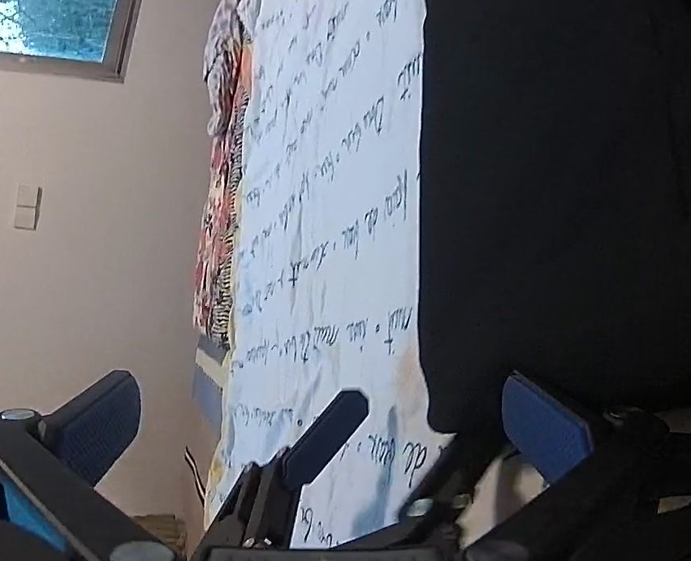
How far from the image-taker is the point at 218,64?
1435mm

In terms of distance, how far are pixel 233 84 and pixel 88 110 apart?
3.846ft

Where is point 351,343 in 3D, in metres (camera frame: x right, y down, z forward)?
(0.004, 0.041, 0.388)

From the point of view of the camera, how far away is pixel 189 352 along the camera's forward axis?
2.299 meters

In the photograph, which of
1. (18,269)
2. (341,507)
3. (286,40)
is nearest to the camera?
(341,507)

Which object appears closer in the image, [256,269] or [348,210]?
[348,210]

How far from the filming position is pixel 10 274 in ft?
6.938

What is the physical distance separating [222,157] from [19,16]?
1556mm

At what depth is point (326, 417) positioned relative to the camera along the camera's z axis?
0.312 meters

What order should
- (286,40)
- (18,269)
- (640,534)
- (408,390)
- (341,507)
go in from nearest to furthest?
(640,534) < (408,390) < (341,507) < (286,40) < (18,269)

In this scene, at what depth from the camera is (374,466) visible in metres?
0.335

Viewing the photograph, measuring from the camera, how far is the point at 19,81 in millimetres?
2166

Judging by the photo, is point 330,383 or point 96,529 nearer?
point 96,529

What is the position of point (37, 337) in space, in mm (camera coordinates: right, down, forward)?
(-1189, 235, 2137)

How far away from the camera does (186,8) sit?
93.97 inches

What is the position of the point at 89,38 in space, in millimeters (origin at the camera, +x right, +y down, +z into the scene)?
(-1096, -1027, 2289)

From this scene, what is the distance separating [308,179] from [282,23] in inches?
13.48

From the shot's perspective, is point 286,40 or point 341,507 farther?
point 286,40

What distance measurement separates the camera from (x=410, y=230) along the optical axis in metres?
0.320

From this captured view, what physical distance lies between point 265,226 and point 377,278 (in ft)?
1.231

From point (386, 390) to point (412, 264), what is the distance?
7.1 cm

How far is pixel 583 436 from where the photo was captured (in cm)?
9.9

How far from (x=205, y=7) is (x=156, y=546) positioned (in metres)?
2.703
